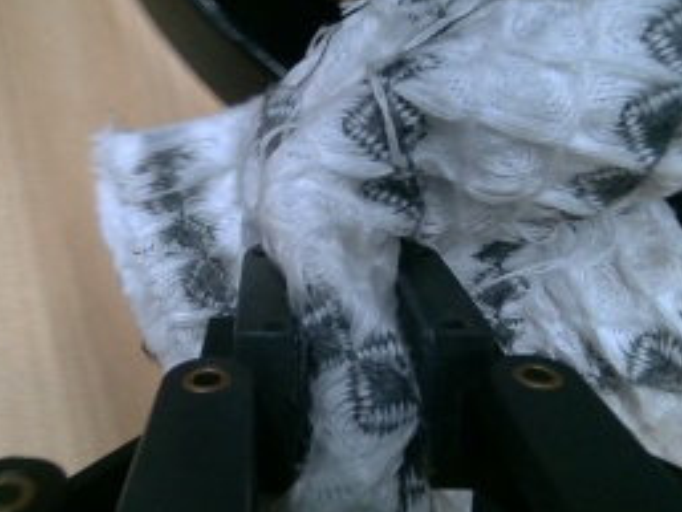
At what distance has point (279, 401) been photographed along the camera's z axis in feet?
0.245

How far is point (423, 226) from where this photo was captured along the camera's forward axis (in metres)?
0.097

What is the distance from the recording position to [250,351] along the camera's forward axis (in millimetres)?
74

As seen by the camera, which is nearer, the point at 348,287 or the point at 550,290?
the point at 348,287

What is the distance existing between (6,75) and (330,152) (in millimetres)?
79

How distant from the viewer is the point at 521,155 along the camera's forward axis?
0.293 feet

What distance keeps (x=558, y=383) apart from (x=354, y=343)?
0.026m

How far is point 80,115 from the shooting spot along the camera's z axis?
118 mm

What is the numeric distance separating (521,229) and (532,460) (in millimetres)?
49

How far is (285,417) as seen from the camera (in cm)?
7.5

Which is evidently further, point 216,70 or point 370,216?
point 216,70

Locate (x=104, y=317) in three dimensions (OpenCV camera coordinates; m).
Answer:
(-0.038, 0.010, 0.089)

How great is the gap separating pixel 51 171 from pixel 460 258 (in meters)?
0.081

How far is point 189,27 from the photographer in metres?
0.129

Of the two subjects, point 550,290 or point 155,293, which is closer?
point 155,293

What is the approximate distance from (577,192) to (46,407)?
0.093m

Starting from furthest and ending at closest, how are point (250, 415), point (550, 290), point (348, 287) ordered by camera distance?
point (550, 290) > point (348, 287) > point (250, 415)

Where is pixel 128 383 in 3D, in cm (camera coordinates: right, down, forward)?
(-3.6, 2.2, 9.5)

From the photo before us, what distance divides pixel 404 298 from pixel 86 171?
0.196 feet

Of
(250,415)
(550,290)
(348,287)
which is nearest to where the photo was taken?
(250,415)

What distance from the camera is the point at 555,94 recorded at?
86 mm

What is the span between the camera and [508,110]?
8.5 centimetres

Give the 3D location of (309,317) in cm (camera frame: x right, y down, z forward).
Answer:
(-0.5, 0.9, 8.2)
